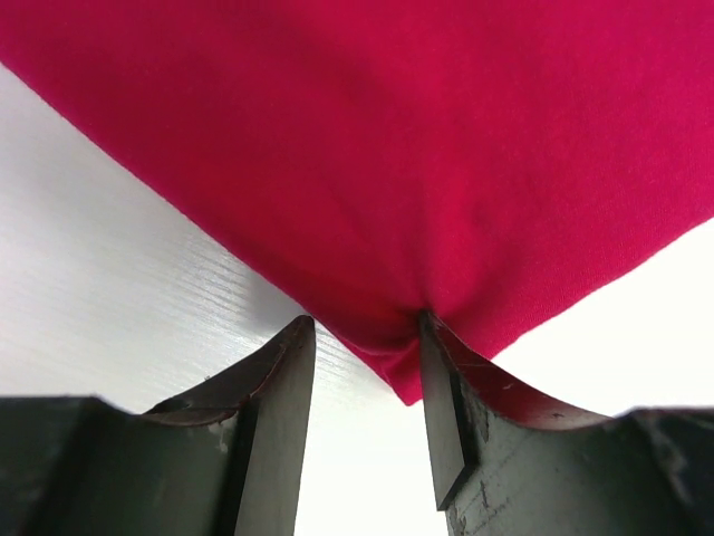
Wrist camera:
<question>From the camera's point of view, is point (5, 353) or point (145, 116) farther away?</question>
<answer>That would be point (5, 353).</answer>
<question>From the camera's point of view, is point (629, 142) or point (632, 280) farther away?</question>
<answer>That would be point (632, 280).</answer>
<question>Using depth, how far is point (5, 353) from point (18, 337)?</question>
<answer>My estimate is 0.8 cm.</answer>
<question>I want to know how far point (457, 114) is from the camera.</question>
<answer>Maybe 12.1 cm.</answer>
